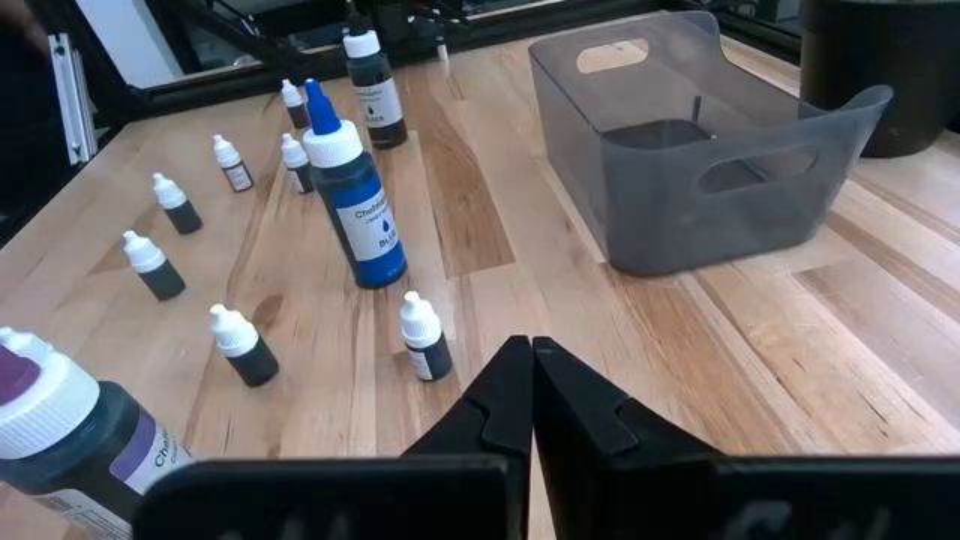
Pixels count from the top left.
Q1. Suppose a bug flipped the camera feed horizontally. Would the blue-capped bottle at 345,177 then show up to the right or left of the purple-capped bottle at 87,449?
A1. left

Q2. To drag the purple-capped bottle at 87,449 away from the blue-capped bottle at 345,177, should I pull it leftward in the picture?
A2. yes

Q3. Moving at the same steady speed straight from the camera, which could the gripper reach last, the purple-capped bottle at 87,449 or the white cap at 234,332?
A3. the white cap

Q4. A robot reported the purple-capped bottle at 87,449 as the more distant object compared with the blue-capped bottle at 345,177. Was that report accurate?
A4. no

